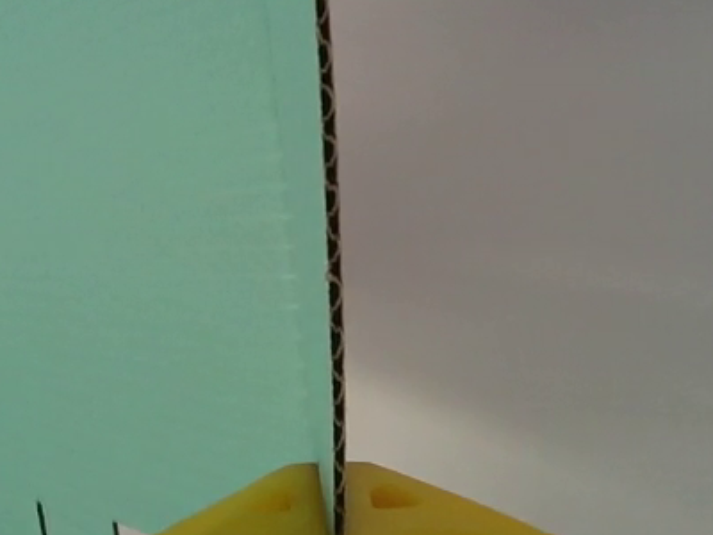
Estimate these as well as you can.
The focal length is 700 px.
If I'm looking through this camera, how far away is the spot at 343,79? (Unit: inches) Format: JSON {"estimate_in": 22.7}
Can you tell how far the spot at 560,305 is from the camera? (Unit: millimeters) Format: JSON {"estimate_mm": 356}
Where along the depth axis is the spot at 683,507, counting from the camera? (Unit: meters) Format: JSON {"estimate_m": 0.281}
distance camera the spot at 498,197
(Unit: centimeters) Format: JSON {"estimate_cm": 41.4}
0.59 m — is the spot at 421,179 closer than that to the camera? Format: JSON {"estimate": true}
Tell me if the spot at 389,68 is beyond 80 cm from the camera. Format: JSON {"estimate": false}
